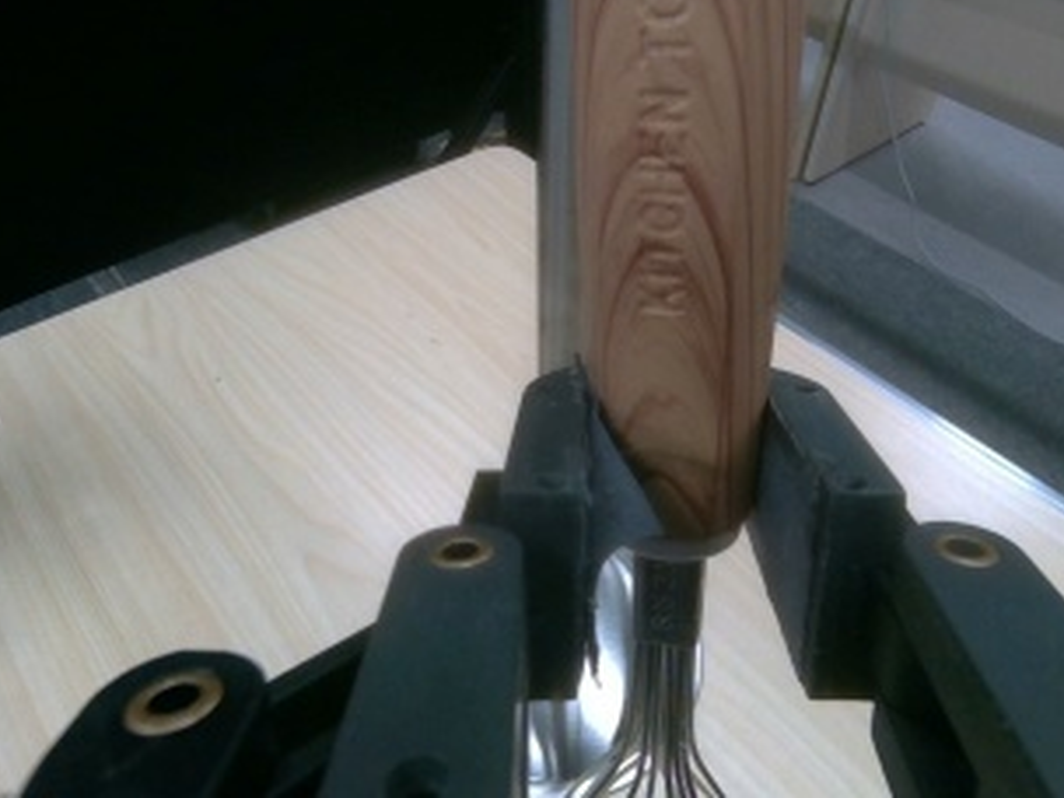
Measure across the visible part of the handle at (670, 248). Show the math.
Real size ≈ 2.3 cm
Edge pixels: (579, 248), (782, 248)
Size in pixels = 782 - 579 = 203 px
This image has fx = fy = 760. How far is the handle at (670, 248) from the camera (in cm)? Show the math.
Distance from the camera = focal length × real size / size in pixels = 760 × 2.3 / 203 = 8.6 cm
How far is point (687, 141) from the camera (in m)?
0.078
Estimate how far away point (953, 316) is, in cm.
165.2
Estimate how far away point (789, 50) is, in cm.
7.9
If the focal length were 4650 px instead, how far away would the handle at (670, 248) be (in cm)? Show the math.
Distance from the camera = focal length × real size / size in pixels = 4650 × 2.3 / 203 = 52.7 cm
